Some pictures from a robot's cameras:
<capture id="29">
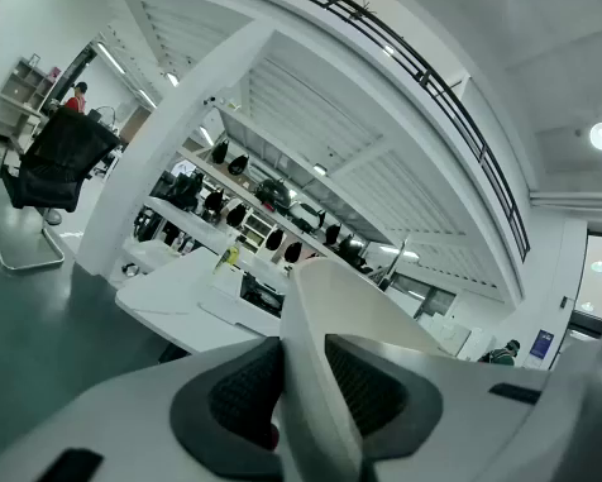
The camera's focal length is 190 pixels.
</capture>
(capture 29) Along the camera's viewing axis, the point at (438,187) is 6.1ft out.
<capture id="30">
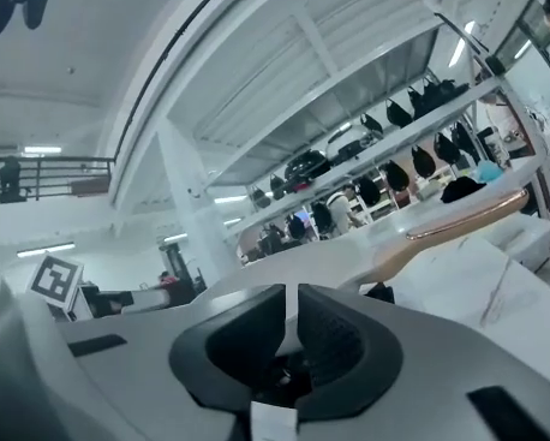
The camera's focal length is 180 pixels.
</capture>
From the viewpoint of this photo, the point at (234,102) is 6.5ft away.
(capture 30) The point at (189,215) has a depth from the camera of 4.6ft.
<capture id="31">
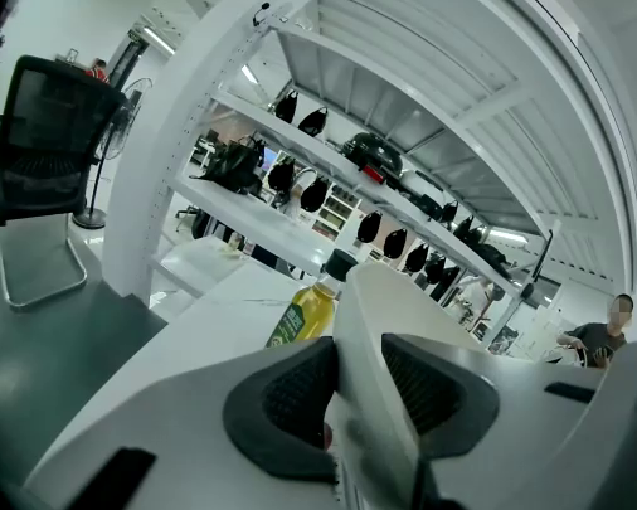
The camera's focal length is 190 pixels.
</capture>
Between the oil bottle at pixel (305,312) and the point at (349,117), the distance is 4.6ft.
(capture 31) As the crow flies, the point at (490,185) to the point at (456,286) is 3.0ft.
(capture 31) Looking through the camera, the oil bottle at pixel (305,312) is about 0.8ft away.
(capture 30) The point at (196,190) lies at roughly 4.7ft from the camera.
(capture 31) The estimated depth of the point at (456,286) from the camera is 4.5ft.
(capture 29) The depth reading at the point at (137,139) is 3.3ft.
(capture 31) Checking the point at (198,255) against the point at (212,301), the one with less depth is the point at (212,301).
